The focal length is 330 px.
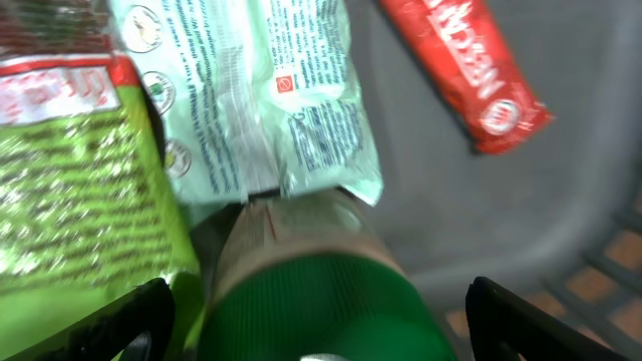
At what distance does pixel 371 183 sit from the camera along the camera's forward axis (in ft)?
0.407

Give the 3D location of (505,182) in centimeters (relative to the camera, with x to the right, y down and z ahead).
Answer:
(9.0, 0.0, 15.9)

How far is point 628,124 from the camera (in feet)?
0.515

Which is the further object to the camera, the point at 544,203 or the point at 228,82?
the point at 544,203

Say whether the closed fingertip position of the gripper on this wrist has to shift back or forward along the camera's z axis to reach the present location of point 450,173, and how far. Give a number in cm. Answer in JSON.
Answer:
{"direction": "forward", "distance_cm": 5.8}

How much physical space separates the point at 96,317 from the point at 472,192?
15.3 centimetres

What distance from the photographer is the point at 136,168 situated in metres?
0.090

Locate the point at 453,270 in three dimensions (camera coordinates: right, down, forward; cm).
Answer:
(7.0, 4.7, 17.1)

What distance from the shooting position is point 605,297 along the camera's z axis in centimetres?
15.3

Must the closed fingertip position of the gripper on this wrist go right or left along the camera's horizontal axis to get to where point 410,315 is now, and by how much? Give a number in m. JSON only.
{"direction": "right", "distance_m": 0.021}

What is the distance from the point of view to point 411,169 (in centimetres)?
14.9

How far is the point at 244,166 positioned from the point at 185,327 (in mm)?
51

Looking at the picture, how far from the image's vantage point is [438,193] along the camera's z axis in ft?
0.509

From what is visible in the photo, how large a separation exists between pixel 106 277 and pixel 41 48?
2.43 inches

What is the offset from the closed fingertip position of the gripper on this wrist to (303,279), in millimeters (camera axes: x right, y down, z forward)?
(-3, -11, -20)

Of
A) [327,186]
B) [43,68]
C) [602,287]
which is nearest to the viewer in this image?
[43,68]

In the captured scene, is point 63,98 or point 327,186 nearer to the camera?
point 63,98

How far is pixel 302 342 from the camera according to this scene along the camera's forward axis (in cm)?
6.2

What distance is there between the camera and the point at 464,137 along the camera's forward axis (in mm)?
148

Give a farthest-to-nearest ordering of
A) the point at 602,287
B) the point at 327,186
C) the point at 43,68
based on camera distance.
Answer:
the point at 602,287 > the point at 327,186 > the point at 43,68

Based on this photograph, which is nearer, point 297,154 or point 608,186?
point 297,154

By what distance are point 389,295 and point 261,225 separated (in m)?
0.046

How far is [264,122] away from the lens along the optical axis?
3.95 inches

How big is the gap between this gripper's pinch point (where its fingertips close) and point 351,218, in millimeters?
28

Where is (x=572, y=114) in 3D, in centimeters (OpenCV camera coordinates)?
(11.9, -3.2, 15.3)

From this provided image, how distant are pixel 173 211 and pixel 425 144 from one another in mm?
106

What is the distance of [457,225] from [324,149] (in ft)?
0.305
